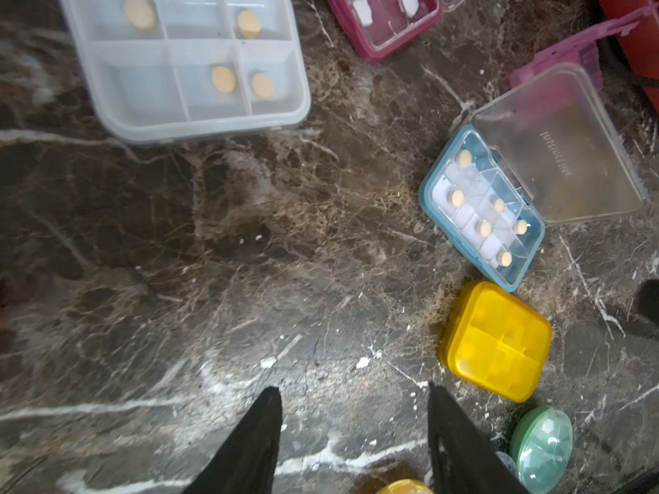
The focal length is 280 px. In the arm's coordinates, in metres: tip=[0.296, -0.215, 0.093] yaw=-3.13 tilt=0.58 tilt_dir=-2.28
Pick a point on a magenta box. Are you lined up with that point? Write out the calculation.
Magenta box: at (377, 40)
Spot straight below the gripper: (299, 329)
Gap right in the image ≈ 0.048 m
Gap up in the image ≈ 0.166 m
Image right, in the arm's axes = (cos(yaw), sin(yaw)) = (cos(-3.13), sin(-3.13)) = (-1.000, -0.012)
Image up, in the arm's axes = (-sin(yaw), cos(yaw)) = (0.012, -1.000)
Move = gap right × image right + gap up × image up = 0.048 × (-1.000, -0.012) + 0.166 × (0.012, -1.000) = (-0.046, -0.167) m
Target = tip + move = (0.296, -0.215) + (-0.046, -0.167) = (0.250, -0.382) m
Length of the move = √((-0.046)² + (-0.167)²) = 0.173 m
Lined up (within 0.02 m)? 0.173 ≥ 0.02, so no
